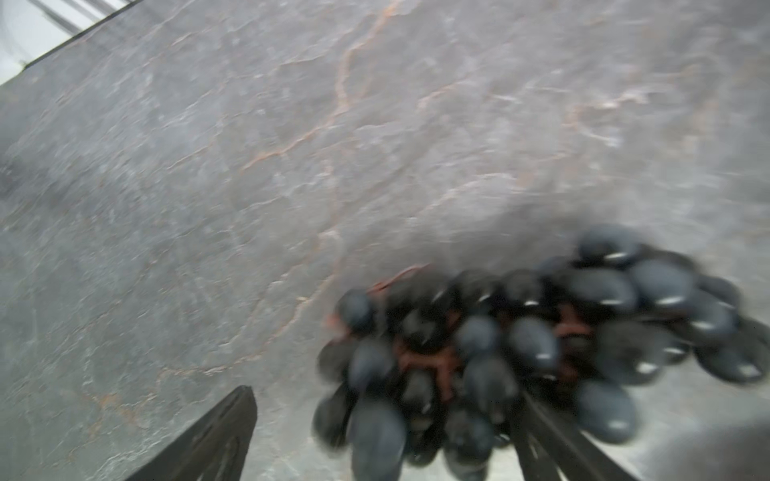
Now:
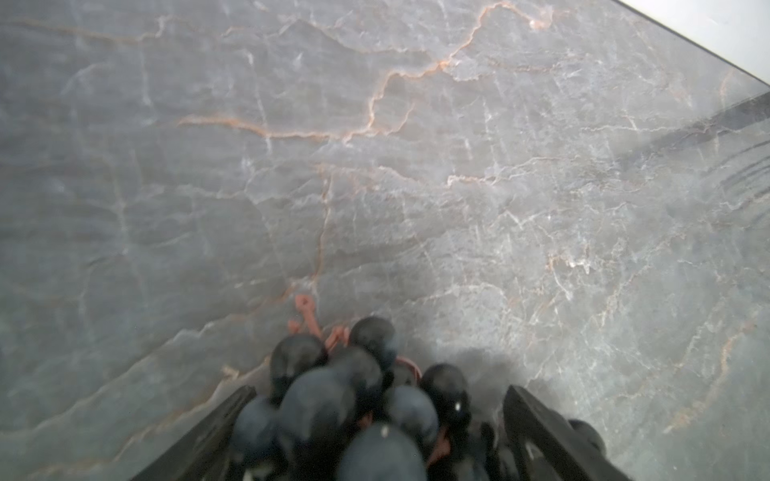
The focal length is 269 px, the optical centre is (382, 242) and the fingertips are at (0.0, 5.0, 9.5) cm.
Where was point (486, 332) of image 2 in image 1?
[498, 219]
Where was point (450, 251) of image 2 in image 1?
[437, 163]
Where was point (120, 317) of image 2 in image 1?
[245, 282]
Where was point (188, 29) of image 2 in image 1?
[230, 118]
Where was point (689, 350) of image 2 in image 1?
out of view
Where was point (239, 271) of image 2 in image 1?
[291, 239]
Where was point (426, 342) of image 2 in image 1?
[435, 245]
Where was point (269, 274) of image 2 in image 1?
[307, 236]
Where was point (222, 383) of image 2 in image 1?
[300, 306]
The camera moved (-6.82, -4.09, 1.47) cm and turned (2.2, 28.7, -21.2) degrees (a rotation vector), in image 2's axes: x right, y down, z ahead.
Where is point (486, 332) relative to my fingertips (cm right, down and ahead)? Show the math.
Same point in image 1: (498, 219)
Lens distortion: small
Without the rotation = (498, 219) rotated by (-2.2, -28.7, 21.2) degrees = (358, 247)
Shift in x = 358 - 486 = -128 px
Pixels from centre = 358 - 382 = -24 px
Depth = (focal length * move right - pixels from centre * move ahead) / shift = (269 * (-6.82) - (-24) * 1.47) / (-128) = (-1834.58 - (-35.28)) / (-128) = -1799.3 / (-128) = 14.1 cm
Right of the camera ~ 5.4 cm
Down from the camera ~ 4.4 cm
From the fingertips = (right, down, depth) - fingertips = (5.4, 4.4, 14.1) - (0.0, 5.0, 9.5) = (5.4, -0.6, 4.6) cm
Would closing now pinch that exact spot? no
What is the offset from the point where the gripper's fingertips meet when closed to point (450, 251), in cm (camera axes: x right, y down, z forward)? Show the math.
Same point in image 1: (437, 163)
Lens distortion: small
Without the rotation = (437, 163) rotated by (-2.2, -28.7, 21.2) degrees = (326, 174)
Shift in x = 326 - 450 = -124 px
Pixels from centre = 326 - 382 = -56 px
Depth = (focal length * move right - pixels from centre * move ahead) / shift = (269 * (-6.82) - (-56) * 1.47) / (-124) = (-1834.58 - (-82.32)) / (-124) = -1752.26 / (-124) = 14.1 cm
Right of the camera = (x - centre x) * depth / focal length = (450 - 382) * 14.1 / 269 = 3.6 cm
Down from the camera = (y - centre y) * depth / focal length = (251 - 242) * 14.1 / 269 = 0.5 cm
From the fingertips = (right, down, depth) - fingertips = (3.6, 0.5, 14.1) - (0.0, 5.0, 9.5) = (3.6, -4.5, 4.6) cm
Would closing now pinch that exact spot? no
